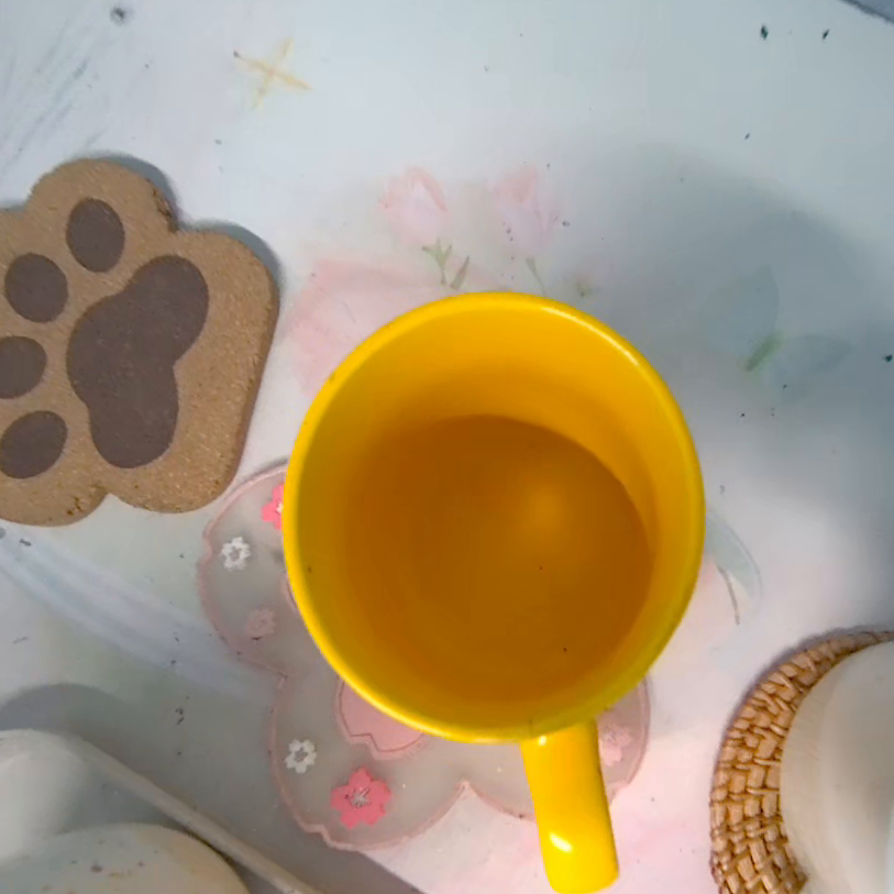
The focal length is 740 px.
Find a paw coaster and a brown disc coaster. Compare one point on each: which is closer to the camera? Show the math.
Paw coaster: pixel (84, 367), depth ~ 25.3 cm
Brown disc coaster: pixel (759, 875), depth ~ 22.8 cm
Comparison: 22.8 < 25.3
Answer: brown disc coaster
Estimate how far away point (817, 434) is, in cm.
24.7
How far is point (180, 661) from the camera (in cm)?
24.6
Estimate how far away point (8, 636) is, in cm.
25.0
